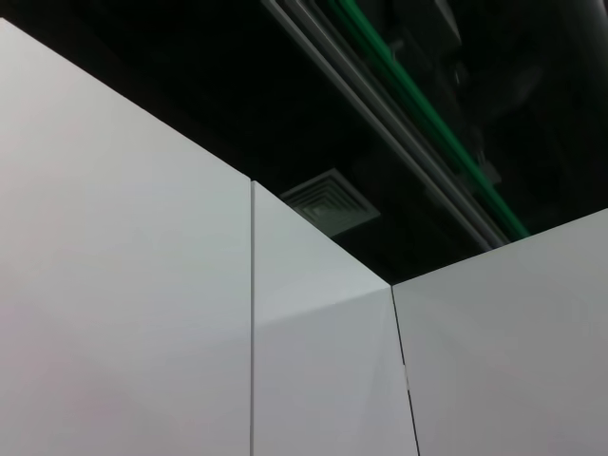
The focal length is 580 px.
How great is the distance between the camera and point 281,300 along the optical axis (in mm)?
783

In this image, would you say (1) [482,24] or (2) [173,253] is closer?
(2) [173,253]

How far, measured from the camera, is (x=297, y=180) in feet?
11.125

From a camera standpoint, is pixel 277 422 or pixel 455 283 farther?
pixel 455 283

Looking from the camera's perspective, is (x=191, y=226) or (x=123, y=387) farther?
(x=191, y=226)

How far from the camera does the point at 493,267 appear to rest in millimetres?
1035

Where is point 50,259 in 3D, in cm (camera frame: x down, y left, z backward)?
(2.6, 21.8, -51.4)

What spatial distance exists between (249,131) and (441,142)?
1.011 meters

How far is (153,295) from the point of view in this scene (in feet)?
1.940

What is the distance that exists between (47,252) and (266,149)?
104.15 inches

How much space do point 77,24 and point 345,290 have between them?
182.1 centimetres

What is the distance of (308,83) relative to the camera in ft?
9.052

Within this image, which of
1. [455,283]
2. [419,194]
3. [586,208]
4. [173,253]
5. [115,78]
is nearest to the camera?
[173,253]

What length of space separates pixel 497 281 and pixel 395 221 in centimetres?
297.4

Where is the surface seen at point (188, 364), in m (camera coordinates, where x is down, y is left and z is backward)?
(0.136, 0.111, -0.589)

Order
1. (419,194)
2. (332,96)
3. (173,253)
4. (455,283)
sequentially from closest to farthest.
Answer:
(173,253), (455,283), (332,96), (419,194)

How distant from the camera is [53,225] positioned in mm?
532

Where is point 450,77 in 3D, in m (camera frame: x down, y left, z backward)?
(-0.841, -0.836, -3.185)

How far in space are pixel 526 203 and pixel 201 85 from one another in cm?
272.4

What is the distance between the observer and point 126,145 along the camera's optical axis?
0.660 m

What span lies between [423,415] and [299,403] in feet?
1.091

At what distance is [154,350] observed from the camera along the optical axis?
22.11 inches

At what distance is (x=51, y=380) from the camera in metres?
0.466
